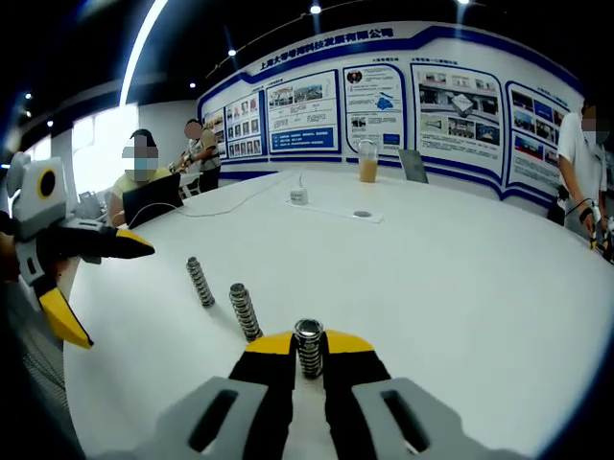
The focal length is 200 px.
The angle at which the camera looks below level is 24°.
